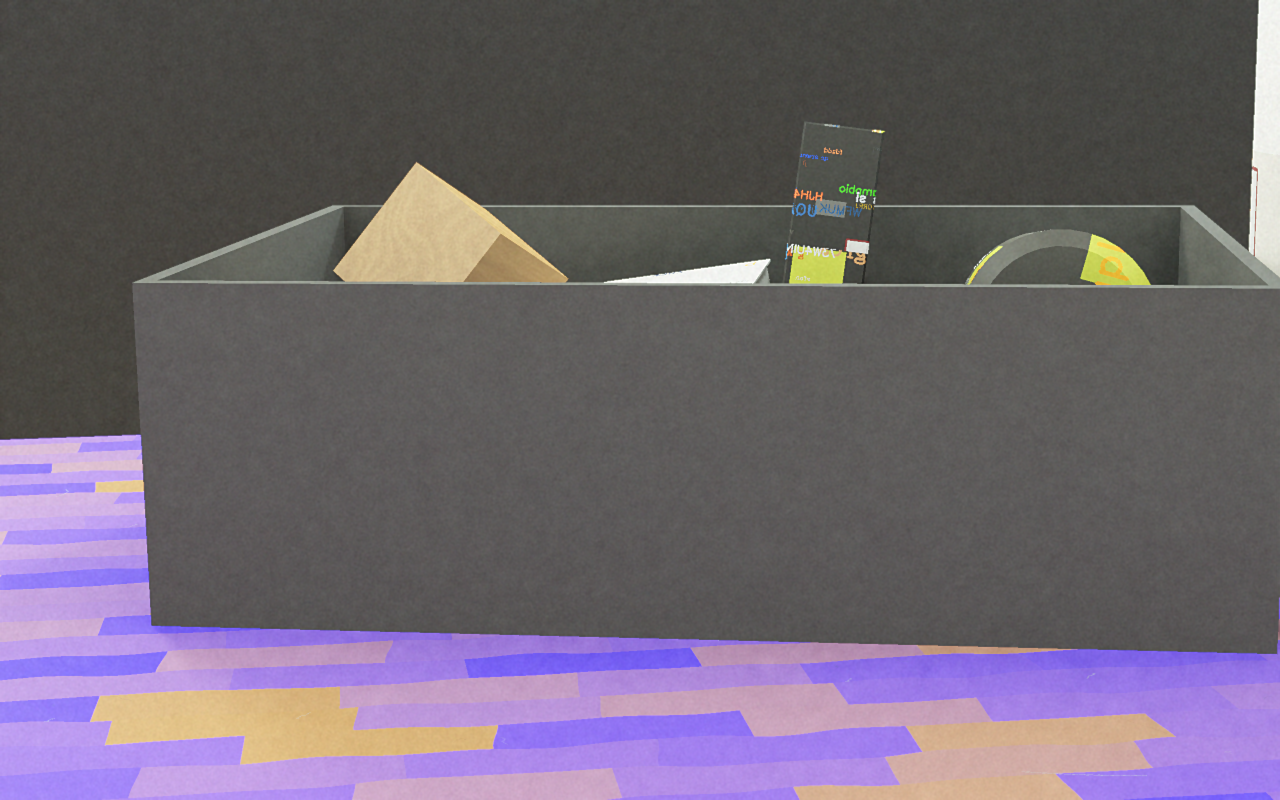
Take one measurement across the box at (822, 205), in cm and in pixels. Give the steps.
Actual span ≈ 3.1 cm
Endpoints: (793, 201), (872, 212)
Apparent span = √((872 − 793)² + (212 − 201)²) = 80 px
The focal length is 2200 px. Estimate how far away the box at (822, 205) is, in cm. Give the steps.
Distance = focal length × actual span / apparent span = 2200 × 3.1 / 80 = 85.2 cm
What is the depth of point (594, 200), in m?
1.44
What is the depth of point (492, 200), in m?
1.43
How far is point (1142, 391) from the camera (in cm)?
70.7
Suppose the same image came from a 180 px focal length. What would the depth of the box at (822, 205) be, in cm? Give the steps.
Distance = focal length × actual span / apparent span = 180 × 3.1 / 80 = 7.0 cm
